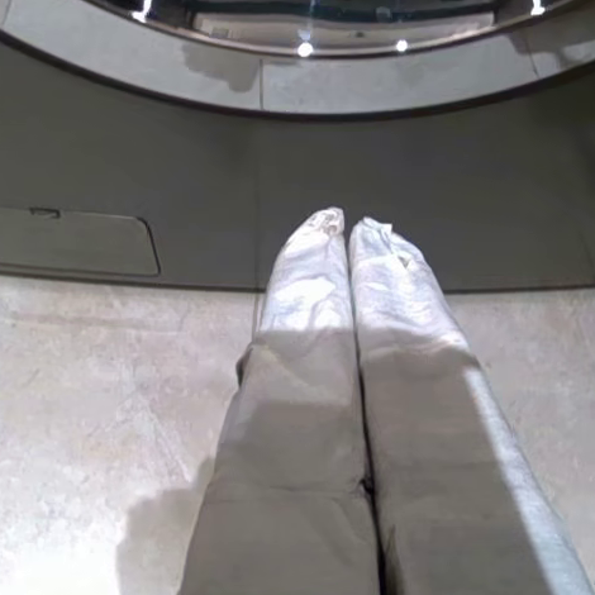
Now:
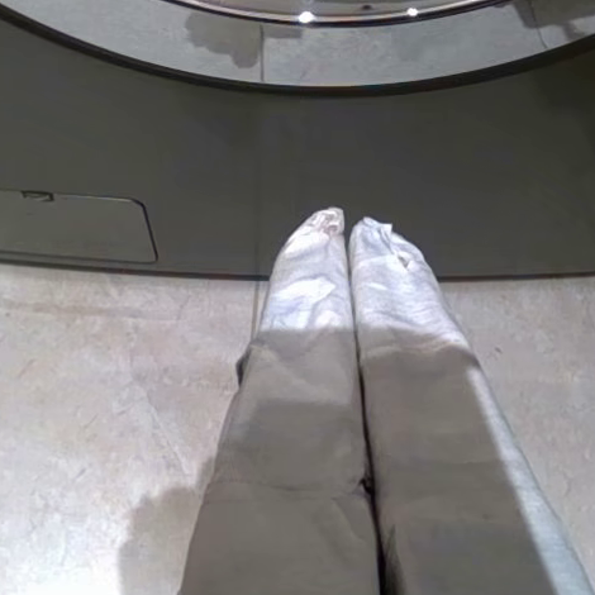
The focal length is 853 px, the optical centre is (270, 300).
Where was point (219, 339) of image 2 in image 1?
[219, 350]
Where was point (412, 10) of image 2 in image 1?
[402, 44]
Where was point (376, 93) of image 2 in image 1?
[372, 119]
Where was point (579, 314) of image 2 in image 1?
[569, 326]
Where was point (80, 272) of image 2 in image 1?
[84, 284]
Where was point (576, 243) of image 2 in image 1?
[565, 258]
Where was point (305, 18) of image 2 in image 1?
[302, 50]
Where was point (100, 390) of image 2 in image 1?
[104, 399]
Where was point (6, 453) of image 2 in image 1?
[13, 461]
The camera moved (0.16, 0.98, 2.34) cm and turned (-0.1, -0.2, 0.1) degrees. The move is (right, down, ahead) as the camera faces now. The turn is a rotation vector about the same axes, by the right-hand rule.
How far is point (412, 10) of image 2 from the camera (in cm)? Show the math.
Match in image 1: (402, 44)
Lens distortion: small
With the camera's turn undone = (402, 44) rotated by (0.1, 0.2, -0.1) degrees = (405, 42)
Shift in y = 42 - 10 = 32 px
Pixels from centre = 42 - 300 = -258 px
Depth = (focal length * move down - pixels from centre * move ahead) / shift = (853 * 0.98 - (-258) * 2.34) / 32 = (835.94 - (-603.72)) / 32 = 1439.66 / 32 = 45.0 cm
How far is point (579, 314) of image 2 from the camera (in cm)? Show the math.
Match in image 1: (569, 326)
Lens distortion: small
With the camera's turn undone = (569, 326) rotated by (0.1, 0.2, -0.1) degrees = (572, 324)
Shift in y = 324 - 314 = 10 px
Pixels from centre = 324 - 300 = 24 px
Depth = (focal length * move down - pixels from centre * move ahead) / shift = (853 * 0.98 - 24 * 2.34) / 10 = (835.94 - 56.16) / 10 = 779.78 / 10 = 78.0 cm
